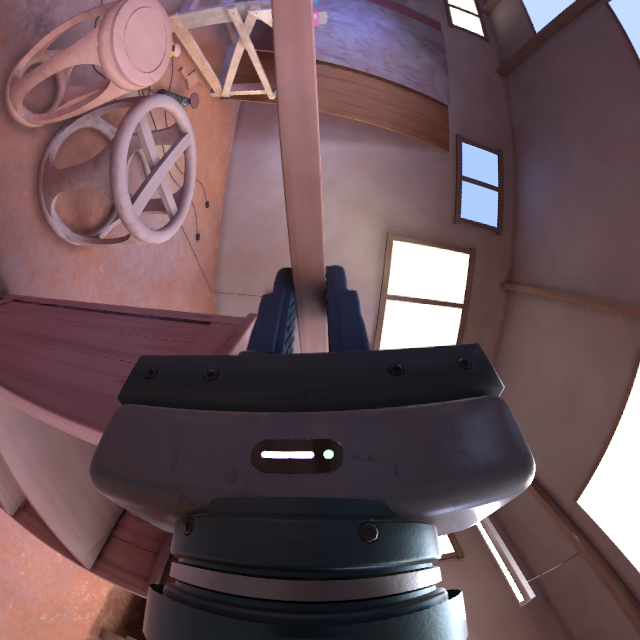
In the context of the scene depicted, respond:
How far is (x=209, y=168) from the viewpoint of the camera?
1850 mm

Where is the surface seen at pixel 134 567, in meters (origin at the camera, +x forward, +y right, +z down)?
(0.359, -0.427, 0.570)

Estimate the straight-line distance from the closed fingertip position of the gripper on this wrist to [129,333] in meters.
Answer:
0.35

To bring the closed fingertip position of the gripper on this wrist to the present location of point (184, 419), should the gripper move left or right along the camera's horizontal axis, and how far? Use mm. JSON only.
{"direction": "left", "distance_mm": 28}

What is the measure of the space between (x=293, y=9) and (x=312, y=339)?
0.534 ft

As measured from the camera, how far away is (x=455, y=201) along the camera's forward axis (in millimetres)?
2352

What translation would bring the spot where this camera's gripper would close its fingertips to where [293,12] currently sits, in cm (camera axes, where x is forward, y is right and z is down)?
(-10.2, -0.5, -9.5)

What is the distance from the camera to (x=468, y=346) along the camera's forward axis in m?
0.08

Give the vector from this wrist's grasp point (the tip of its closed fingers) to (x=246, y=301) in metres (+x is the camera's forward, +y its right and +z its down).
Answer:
(2.357, -0.672, -0.148)

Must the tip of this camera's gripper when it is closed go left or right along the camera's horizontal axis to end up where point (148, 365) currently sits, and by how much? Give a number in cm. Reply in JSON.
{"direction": "left", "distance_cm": 4.9}

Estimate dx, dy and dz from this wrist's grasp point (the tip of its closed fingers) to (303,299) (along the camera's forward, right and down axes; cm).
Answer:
(-2.1, -0.3, 1.2)

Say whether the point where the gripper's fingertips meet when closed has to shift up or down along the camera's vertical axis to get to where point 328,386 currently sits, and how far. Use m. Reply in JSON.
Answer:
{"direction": "down", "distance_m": 0.039}

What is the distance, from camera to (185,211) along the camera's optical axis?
3.001ft

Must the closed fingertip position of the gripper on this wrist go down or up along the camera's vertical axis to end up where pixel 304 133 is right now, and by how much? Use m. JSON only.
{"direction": "up", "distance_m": 0.051}

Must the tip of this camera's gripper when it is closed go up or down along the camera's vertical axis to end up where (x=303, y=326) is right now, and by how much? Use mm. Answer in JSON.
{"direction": "down", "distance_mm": 26}

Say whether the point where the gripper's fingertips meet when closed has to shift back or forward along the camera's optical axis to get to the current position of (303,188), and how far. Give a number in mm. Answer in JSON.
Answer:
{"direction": "back", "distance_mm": 55}

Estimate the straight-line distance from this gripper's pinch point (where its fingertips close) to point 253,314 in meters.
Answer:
0.33

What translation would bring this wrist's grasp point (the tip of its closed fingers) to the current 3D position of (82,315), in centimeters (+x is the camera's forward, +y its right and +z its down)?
(23.7, -44.8, 1.4)
